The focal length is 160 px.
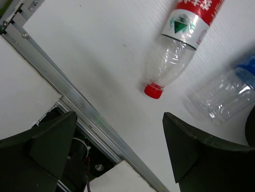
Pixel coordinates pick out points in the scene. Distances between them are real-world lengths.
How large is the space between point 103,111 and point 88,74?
0.085 meters

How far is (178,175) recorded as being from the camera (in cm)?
10.8

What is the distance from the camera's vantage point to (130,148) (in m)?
0.369

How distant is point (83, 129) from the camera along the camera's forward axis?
14.14 inches

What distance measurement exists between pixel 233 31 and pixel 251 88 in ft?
0.342

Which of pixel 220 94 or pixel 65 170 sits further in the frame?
pixel 220 94

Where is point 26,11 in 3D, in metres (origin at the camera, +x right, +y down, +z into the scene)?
(-0.189, -0.164, 0.298)

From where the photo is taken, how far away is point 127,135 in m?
0.356

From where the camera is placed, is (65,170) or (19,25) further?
(19,25)

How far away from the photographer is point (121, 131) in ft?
1.162

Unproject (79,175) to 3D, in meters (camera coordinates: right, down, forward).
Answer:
(-0.076, 0.133, 0.265)

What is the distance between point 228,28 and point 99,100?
0.274 m

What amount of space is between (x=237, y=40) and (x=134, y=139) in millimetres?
278

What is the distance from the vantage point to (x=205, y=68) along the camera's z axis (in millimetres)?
294

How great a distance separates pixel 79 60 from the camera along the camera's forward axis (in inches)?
12.27

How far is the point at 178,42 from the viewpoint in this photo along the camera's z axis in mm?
284

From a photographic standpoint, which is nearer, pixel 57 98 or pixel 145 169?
pixel 57 98
